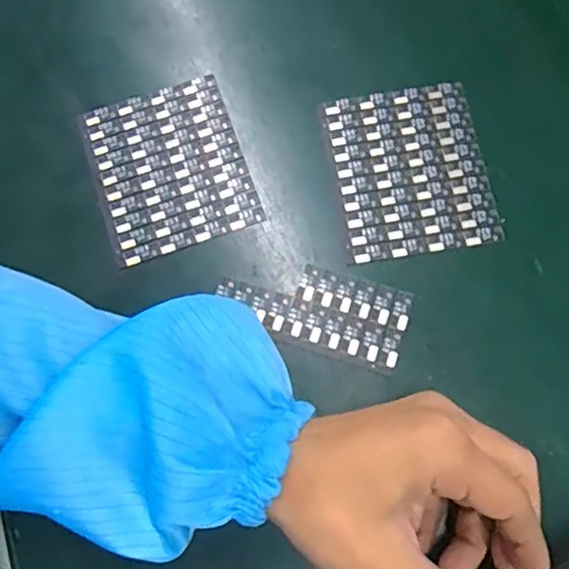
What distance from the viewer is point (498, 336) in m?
0.309

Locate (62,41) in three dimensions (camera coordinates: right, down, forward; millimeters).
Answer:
(-139, -153, 378)

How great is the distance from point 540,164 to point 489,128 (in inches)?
1.38

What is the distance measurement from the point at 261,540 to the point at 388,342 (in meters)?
0.115

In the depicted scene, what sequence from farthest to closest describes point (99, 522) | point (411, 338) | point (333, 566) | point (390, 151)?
point (390, 151)
point (411, 338)
point (99, 522)
point (333, 566)

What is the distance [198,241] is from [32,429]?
0.134 meters

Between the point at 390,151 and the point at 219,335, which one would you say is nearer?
the point at 219,335

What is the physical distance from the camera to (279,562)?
285mm

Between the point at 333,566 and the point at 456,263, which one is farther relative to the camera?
the point at 456,263

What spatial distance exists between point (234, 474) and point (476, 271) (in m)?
0.168

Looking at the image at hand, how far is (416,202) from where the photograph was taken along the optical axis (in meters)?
0.331

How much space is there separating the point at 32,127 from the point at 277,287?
176 mm

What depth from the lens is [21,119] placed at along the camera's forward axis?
0.355m

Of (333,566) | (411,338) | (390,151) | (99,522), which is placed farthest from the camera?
(390,151)

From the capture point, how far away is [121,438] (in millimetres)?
245

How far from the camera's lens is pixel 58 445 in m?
0.242

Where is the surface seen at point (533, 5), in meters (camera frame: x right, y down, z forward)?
(0.148, -0.166, 0.357)

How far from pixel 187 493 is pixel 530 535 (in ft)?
0.432

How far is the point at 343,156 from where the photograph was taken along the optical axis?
0.340m

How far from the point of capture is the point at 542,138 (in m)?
0.341

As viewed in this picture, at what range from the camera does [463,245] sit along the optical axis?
32.3cm

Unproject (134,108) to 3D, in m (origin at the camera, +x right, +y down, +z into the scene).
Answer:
(-0.088, -0.103, 0.353)
